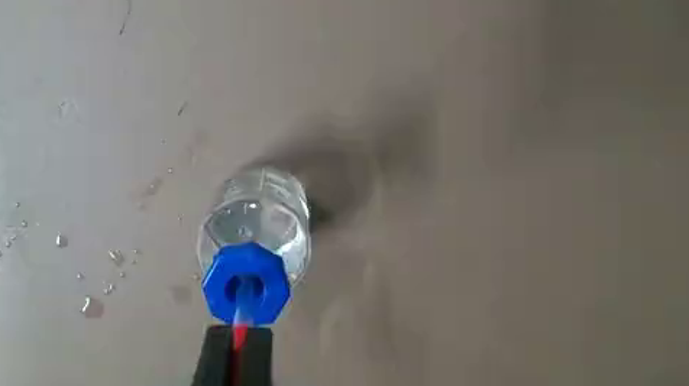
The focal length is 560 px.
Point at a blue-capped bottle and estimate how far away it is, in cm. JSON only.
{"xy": [252, 246], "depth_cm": 23.2}
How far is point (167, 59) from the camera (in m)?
0.313
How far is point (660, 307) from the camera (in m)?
0.344
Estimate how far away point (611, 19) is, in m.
0.303
